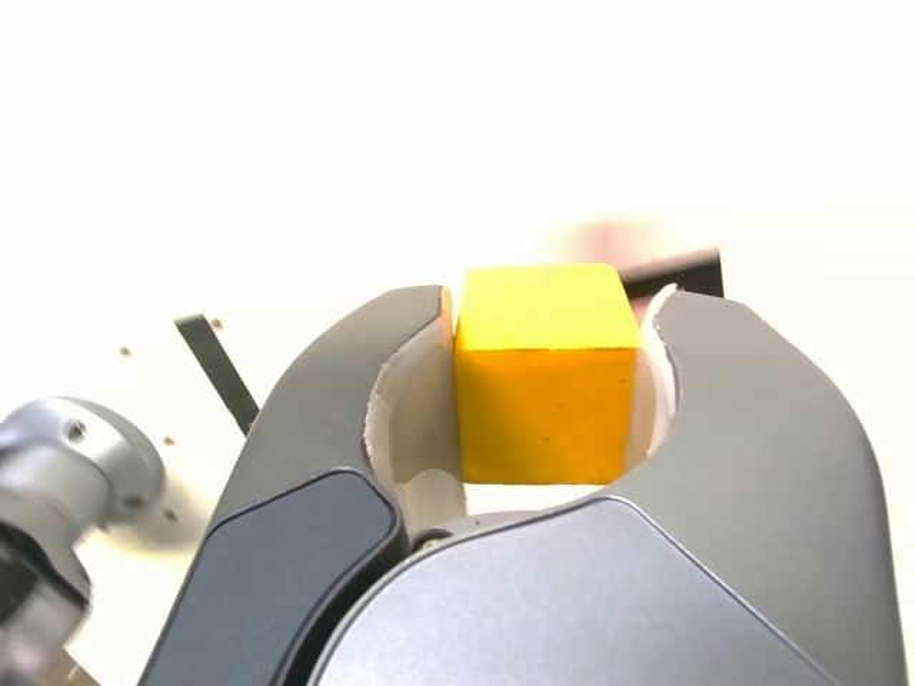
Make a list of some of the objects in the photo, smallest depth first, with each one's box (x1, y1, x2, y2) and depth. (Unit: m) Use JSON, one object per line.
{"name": "black strip", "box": [620, 252, 723, 299], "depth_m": 0.274}
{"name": "black strip", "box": [176, 314, 259, 434], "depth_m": 0.314}

